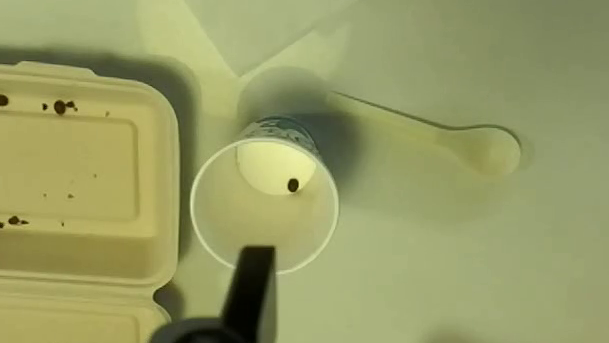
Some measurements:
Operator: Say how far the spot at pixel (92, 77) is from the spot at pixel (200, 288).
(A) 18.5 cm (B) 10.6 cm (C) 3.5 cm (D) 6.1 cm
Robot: A
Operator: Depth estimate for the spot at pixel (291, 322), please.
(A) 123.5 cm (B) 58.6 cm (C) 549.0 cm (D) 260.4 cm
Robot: B
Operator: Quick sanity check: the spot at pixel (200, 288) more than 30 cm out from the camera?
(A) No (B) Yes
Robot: B
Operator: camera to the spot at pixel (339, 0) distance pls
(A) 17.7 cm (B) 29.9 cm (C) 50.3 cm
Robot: C
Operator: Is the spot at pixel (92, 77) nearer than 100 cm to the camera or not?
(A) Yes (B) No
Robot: A
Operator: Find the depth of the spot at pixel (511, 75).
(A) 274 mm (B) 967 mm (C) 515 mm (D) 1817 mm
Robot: C
